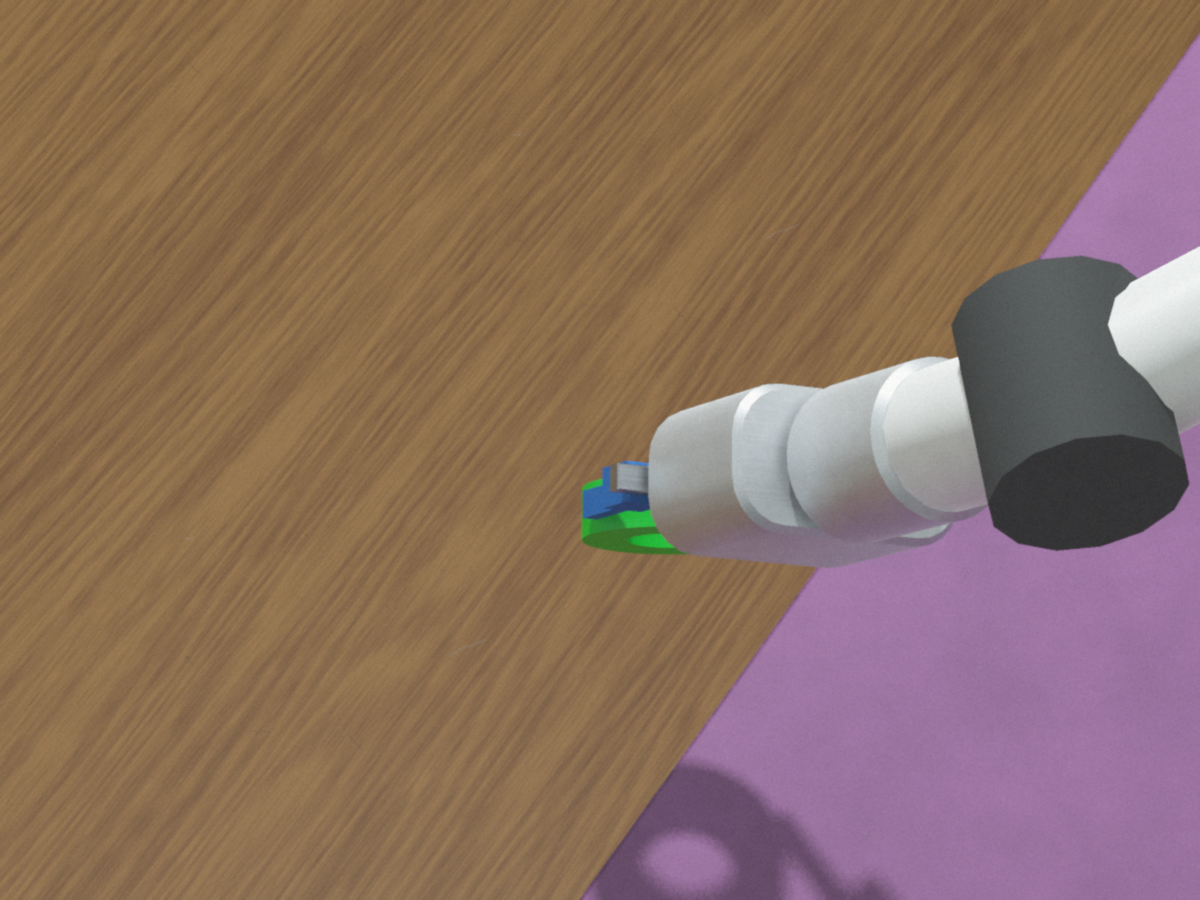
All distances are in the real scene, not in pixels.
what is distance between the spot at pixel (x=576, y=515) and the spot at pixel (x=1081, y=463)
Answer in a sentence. As the crow flies, the spot at pixel (x=576, y=515) to the spot at pixel (x=1081, y=463) is 1.39 metres.
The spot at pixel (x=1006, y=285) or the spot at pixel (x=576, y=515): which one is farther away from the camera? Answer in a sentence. Comparing the spot at pixel (x=1006, y=285) with the spot at pixel (x=576, y=515), the object at greater depth is the spot at pixel (x=576, y=515).
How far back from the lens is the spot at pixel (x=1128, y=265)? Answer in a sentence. The distance from the camera to the spot at pixel (x=1128, y=265) is 1.92 metres.
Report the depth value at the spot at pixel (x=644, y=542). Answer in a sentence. Looking through the camera, the spot at pixel (x=644, y=542) is about 1.72 metres away.
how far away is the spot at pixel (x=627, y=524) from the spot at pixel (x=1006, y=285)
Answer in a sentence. The distance separating the spot at pixel (x=1006, y=285) and the spot at pixel (x=627, y=524) is roughly 0.24 metres.
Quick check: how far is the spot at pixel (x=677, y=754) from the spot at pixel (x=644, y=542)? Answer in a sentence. distance from the spot at pixel (x=677, y=754) to the spot at pixel (x=644, y=542) is roughly 1.04 metres
